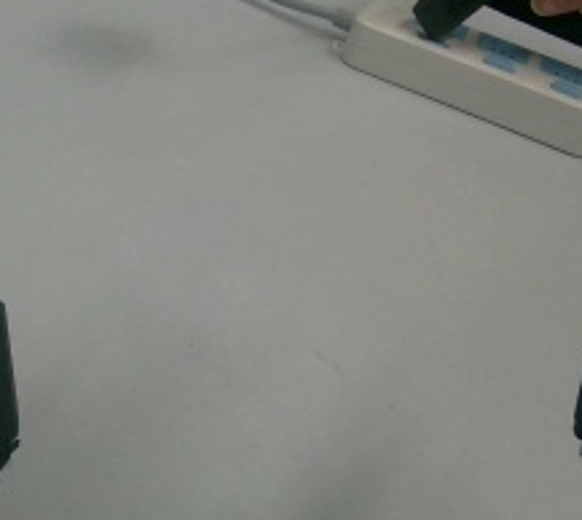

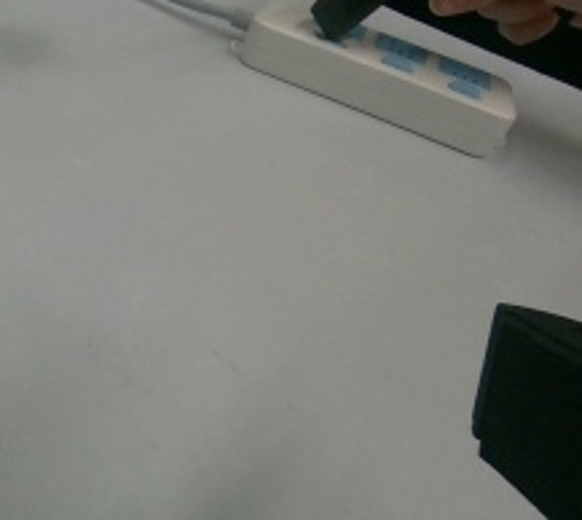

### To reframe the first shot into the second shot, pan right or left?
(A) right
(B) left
A

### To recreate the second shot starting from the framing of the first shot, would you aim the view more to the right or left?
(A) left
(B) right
B

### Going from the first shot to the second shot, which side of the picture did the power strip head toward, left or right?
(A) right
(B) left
B

